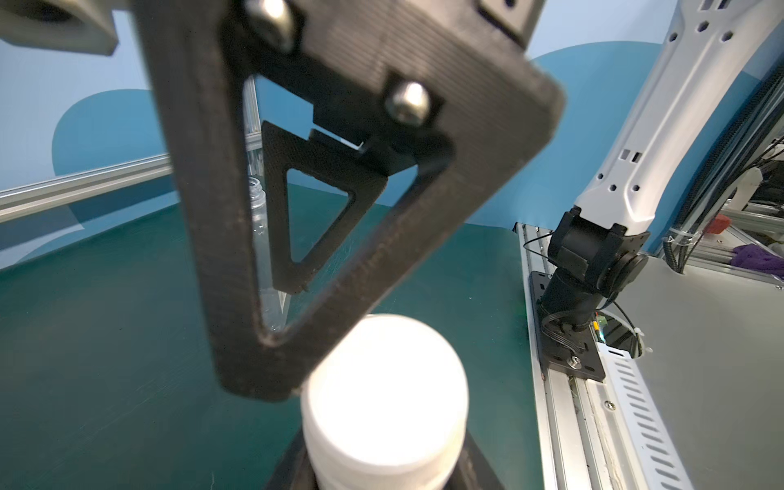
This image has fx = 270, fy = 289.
You're looking through the wrist camera. How would you move to aim straight at the round white plastic cap at (x=385, y=393), in mm? Leave out the unit. Count right and up as positive.
0, 36
